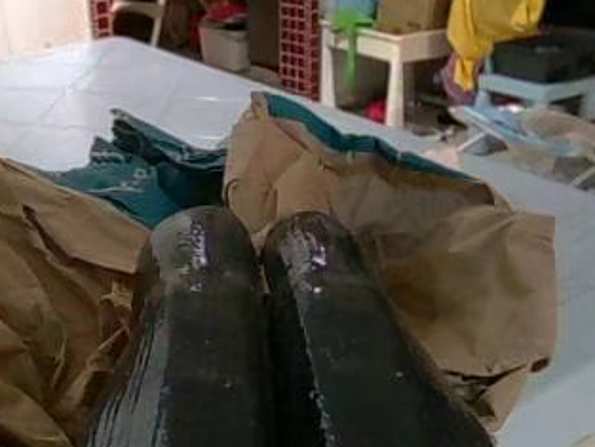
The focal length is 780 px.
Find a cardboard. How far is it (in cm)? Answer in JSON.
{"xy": [462, 261], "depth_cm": 11.1}
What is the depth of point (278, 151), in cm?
12.4
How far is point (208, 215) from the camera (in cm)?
9.0
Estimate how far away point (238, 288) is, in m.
0.077
